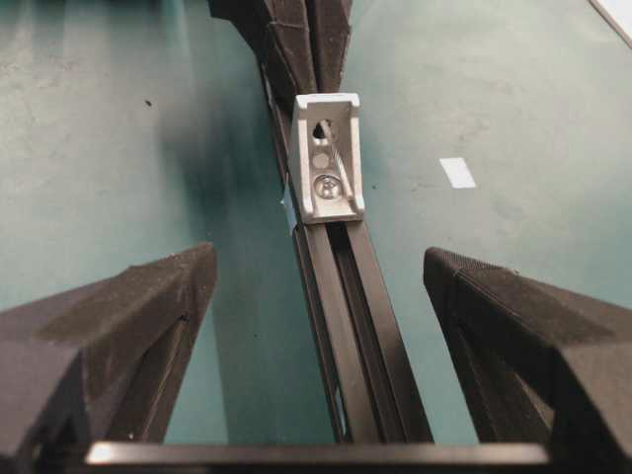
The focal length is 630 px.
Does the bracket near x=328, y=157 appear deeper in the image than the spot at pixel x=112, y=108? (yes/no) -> No.
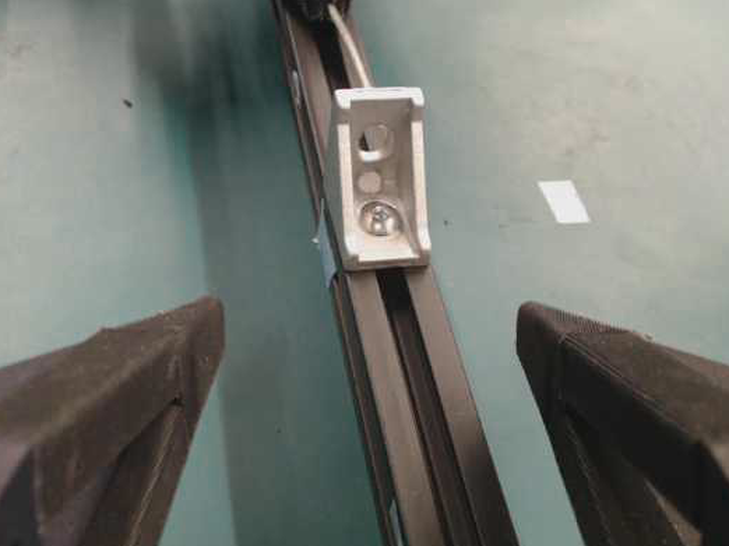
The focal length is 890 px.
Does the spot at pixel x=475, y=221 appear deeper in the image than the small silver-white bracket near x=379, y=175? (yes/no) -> Yes.
